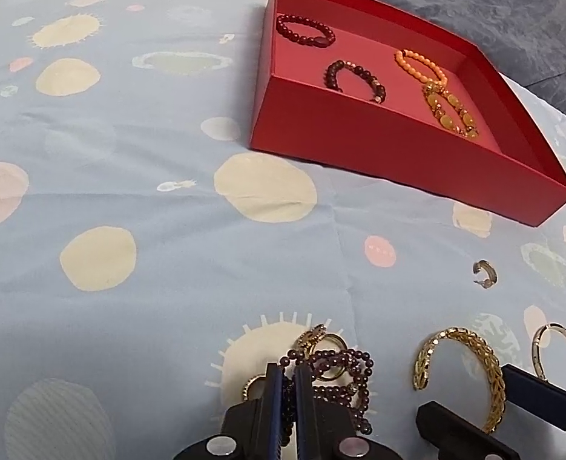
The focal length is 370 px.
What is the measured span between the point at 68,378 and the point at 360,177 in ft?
0.61

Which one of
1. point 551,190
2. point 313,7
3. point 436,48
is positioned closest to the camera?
point 551,190

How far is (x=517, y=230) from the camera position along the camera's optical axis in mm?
246

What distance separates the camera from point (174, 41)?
0.869ft

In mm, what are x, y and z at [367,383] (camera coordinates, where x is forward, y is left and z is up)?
(147, -36, -65)

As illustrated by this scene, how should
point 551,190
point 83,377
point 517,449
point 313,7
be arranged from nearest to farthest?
1. point 83,377
2. point 517,449
3. point 551,190
4. point 313,7

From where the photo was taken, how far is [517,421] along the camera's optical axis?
0.501 feet

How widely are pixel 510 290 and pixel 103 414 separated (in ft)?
0.77

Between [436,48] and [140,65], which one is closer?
[140,65]

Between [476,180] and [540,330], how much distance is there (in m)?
0.11

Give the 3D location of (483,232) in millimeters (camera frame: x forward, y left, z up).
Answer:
(230, -138, 2)

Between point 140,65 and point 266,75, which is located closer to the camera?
point 266,75

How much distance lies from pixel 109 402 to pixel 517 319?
22.5cm

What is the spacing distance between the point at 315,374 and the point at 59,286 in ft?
0.37

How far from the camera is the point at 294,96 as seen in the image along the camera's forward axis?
0.580 ft

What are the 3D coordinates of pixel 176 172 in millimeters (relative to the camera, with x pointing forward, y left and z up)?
(185, 54, 31)

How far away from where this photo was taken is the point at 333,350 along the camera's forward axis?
0.494 feet

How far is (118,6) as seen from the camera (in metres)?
0.29

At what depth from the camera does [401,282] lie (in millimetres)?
184

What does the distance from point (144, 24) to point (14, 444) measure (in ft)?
1.04

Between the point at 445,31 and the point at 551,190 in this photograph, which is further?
the point at 445,31

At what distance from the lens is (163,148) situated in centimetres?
19.3

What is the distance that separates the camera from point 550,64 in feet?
3.03
